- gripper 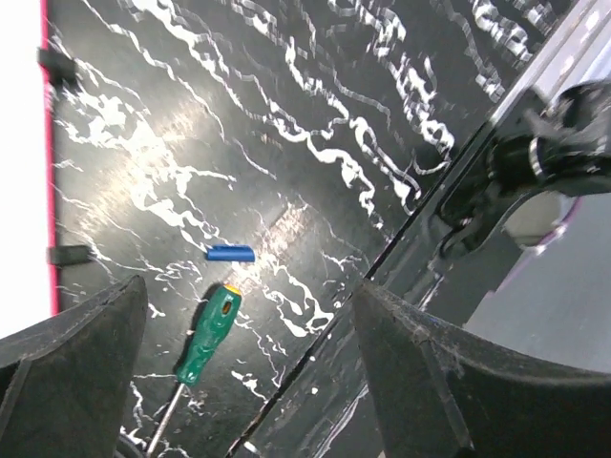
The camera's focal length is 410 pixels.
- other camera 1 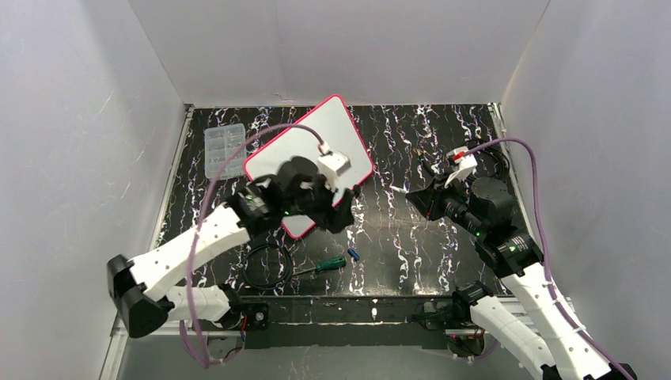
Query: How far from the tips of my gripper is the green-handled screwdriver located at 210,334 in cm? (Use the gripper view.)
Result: 20.3
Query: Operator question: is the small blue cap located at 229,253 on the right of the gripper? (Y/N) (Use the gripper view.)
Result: N
